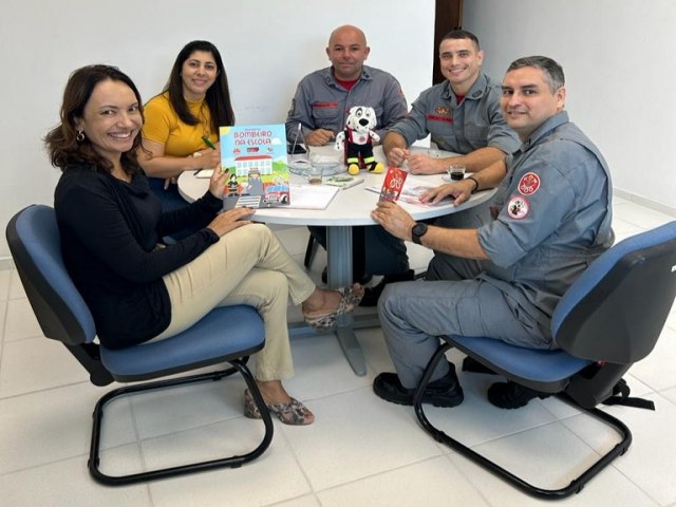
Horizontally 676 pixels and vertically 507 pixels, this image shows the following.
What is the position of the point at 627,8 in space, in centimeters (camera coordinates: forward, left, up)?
(387, -195, 164)

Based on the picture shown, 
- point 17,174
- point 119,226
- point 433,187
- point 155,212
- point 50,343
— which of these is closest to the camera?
point 119,226

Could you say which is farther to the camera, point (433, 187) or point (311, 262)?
point (311, 262)

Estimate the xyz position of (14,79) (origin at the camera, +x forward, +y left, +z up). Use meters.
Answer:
(2.98, 1.68, 0.90)

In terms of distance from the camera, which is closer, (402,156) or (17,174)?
(402,156)

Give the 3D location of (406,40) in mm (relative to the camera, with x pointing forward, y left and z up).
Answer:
(3617, -429, 1339)

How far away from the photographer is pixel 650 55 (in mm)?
3783

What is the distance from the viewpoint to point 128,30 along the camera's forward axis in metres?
3.07

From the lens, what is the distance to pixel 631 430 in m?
1.92

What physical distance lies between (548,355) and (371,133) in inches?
43.5

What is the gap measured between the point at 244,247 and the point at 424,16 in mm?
2496

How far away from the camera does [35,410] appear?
2074mm

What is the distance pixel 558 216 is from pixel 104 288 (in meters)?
1.24

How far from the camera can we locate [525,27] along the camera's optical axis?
475cm

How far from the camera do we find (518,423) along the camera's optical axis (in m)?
1.97

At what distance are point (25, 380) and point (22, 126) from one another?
151 cm

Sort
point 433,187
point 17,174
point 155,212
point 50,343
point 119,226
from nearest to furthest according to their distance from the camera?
point 119,226, point 155,212, point 433,187, point 50,343, point 17,174

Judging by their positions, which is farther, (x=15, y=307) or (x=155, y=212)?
(x=15, y=307)

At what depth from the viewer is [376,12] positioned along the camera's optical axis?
3.50 meters

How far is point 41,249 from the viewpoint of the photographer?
4.66 ft

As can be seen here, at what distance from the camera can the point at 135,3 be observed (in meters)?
3.05

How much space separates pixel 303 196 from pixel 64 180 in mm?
755

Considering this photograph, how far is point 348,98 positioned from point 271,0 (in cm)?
79
